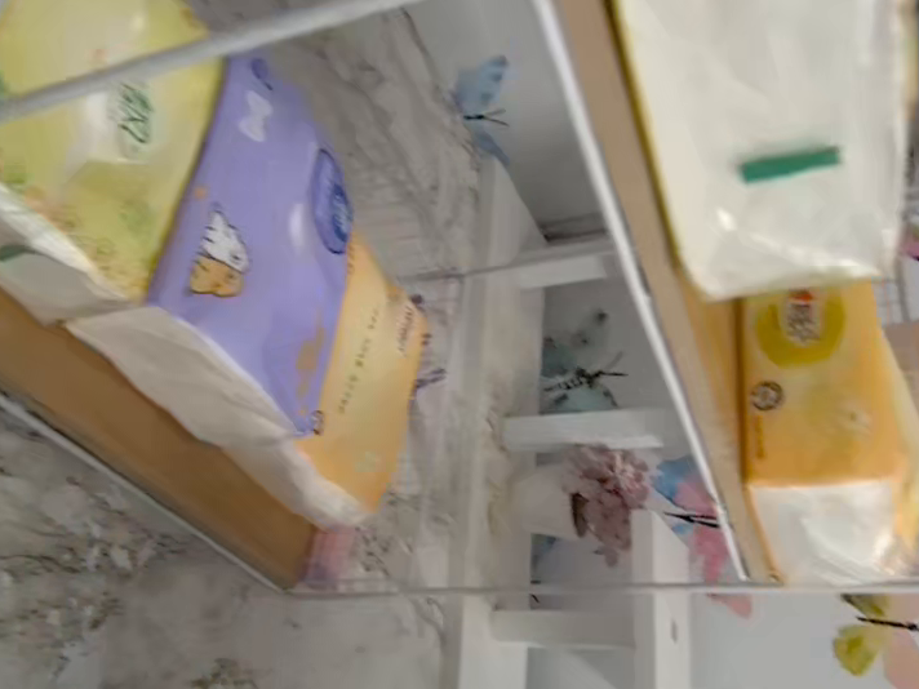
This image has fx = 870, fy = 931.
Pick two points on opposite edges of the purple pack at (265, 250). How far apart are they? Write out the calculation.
Real span ≈ 13.2 cm
Edges: (169, 411), (327, 149)
Span in the image = sqrt((327 - 169)^2 + (411 - 149)^2) = 306 px
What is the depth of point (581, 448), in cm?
76.2
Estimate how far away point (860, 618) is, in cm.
72.5
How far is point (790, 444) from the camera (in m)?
0.304
